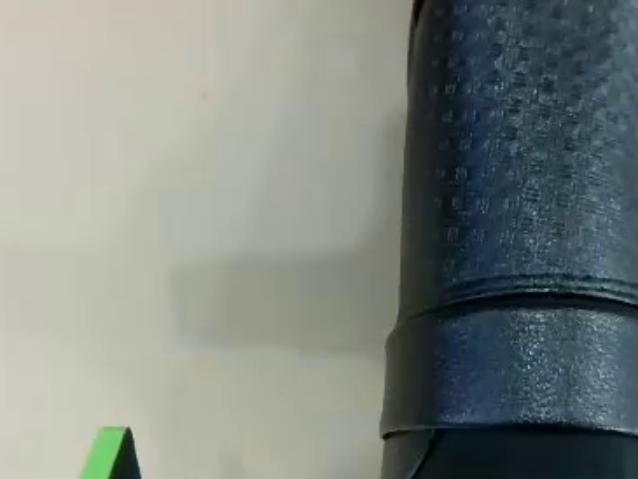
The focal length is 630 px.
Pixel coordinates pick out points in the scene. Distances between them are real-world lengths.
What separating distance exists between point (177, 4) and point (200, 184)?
0.181 ft

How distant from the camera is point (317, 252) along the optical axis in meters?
0.196

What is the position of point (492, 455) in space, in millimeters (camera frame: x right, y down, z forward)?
(30, 37, 101)

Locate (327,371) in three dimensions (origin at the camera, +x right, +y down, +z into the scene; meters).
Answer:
(0.003, 0.044, 0.210)

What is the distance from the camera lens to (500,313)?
10.9 centimetres

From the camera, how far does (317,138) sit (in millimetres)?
183

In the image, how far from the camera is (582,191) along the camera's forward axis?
0.113 m

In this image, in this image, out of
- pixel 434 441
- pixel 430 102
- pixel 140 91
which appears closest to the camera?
pixel 434 441

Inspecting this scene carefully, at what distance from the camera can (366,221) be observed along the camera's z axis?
7.50 inches

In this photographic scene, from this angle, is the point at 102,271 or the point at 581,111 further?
the point at 102,271

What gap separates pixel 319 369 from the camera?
0.691 ft

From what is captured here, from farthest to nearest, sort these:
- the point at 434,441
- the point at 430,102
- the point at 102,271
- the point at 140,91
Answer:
1. the point at 102,271
2. the point at 140,91
3. the point at 430,102
4. the point at 434,441

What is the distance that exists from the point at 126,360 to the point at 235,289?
0.170ft

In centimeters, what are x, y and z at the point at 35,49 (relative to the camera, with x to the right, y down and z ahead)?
(-8.9, -6.1, 18.1)

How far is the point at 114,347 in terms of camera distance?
216 millimetres

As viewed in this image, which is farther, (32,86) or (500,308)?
(32,86)

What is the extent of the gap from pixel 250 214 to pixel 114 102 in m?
0.055

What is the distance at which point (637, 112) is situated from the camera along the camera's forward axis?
115 millimetres

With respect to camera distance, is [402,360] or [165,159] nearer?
[402,360]

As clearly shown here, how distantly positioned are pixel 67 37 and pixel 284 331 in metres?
0.117

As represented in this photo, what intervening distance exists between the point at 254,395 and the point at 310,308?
1.60 inches

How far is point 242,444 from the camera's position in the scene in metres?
0.225
